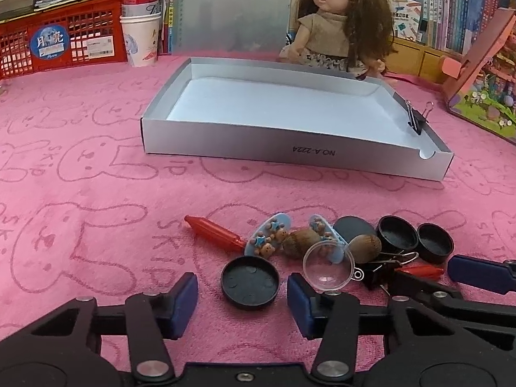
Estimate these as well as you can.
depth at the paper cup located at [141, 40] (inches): 18
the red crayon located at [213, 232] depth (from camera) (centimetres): 19
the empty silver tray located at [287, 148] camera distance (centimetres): 26
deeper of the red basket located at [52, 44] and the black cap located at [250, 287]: red basket
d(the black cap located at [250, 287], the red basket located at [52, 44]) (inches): 26
